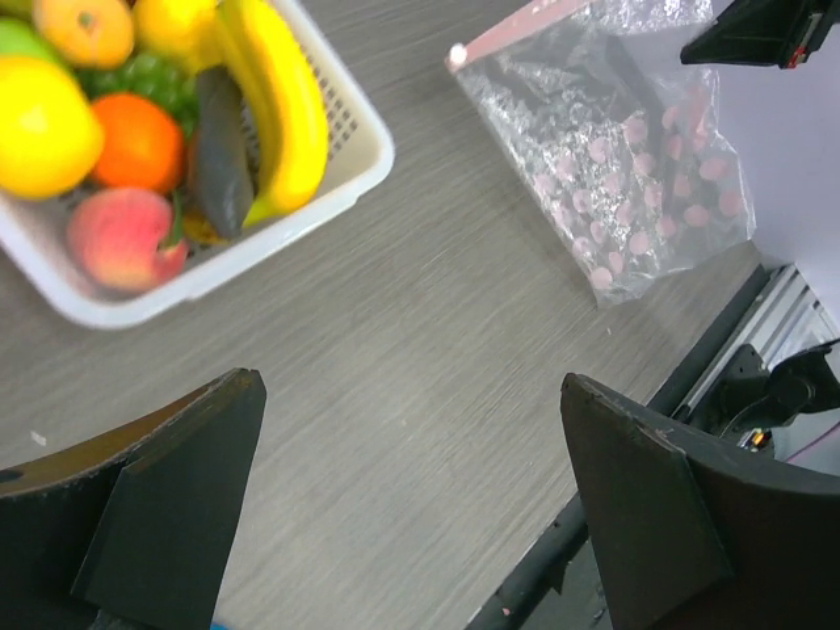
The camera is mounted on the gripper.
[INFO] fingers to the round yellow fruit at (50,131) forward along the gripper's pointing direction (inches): 7
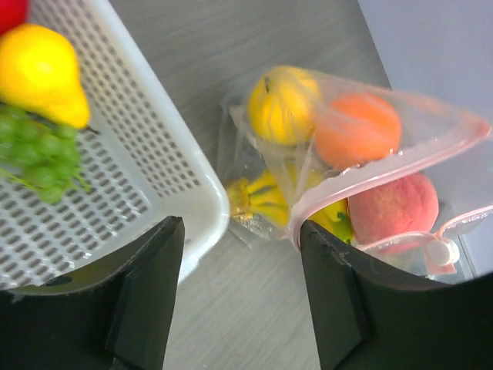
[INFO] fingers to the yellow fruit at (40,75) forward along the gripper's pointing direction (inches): 5
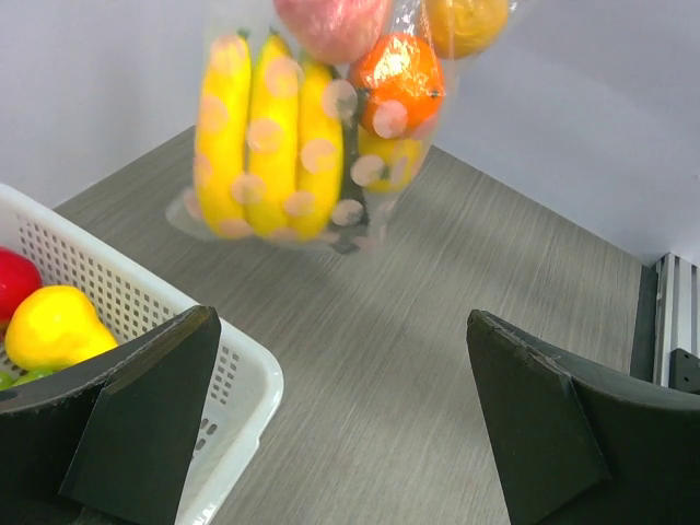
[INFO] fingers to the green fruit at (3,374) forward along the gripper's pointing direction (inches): 3
